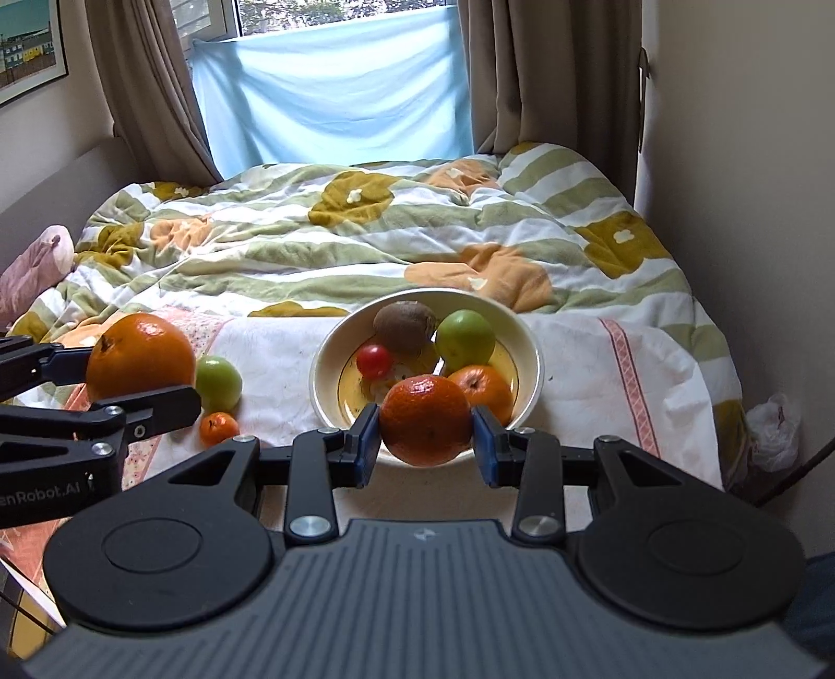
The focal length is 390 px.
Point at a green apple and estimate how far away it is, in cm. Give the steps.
Pixel: (465, 339)
Endpoints: (434, 347), (494, 331)
Size in pixels = √((494 - 434)² + (347 - 331)²) = 62 px
Actual size ≈ 5.3 cm
Distance = focal length · actual size / size in pixels = 390 · 5.3 / 62 = 33.3 cm
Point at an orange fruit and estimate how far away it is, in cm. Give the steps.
Pixel: (483, 392)
Endpoints: (467, 366), (510, 418)
Size in pixels = √((510 - 467)² + (418 - 366)²) = 67 px
Actual size ≈ 5.2 cm
Distance = focal length · actual size / size in pixels = 390 · 5.2 / 67 = 30.3 cm
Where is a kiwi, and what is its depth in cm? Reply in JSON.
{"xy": [406, 327], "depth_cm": 35.4}
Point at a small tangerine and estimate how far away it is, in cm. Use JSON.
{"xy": [219, 429], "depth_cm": 29.5}
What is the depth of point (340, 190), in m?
1.03
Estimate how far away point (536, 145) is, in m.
1.06
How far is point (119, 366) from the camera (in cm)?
12.3
